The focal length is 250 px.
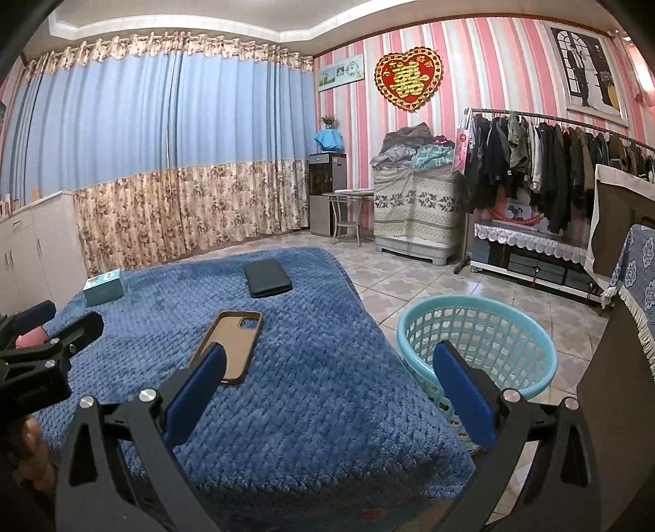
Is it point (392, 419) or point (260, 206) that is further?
point (260, 206)

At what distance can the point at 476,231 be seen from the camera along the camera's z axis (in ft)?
5.85

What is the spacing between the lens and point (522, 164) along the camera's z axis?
1289mm

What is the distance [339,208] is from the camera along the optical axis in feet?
9.54

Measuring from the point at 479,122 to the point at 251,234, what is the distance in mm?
2640

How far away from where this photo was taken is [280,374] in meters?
0.27

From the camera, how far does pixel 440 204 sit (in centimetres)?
186.7

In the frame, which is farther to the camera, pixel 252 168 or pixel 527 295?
pixel 252 168

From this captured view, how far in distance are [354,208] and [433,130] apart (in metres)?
1.28

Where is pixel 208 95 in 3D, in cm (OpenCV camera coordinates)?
(-129.6, -187.1, 203.0)

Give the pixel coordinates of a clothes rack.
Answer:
(553, 164)

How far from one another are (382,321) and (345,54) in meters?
3.28

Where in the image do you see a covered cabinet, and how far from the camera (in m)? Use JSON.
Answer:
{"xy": [414, 205], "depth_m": 2.024}

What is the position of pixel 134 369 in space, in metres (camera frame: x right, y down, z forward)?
(-0.264, 0.137, 0.246)

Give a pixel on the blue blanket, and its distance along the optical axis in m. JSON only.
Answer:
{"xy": [311, 393], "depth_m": 0.242}

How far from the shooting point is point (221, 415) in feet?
0.68

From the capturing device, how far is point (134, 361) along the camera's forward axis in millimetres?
261

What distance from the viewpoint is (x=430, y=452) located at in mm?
169

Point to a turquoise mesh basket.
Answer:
(477, 348)

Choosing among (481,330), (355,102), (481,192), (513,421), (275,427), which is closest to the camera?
(513,421)

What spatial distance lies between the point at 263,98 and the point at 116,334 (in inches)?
121.48
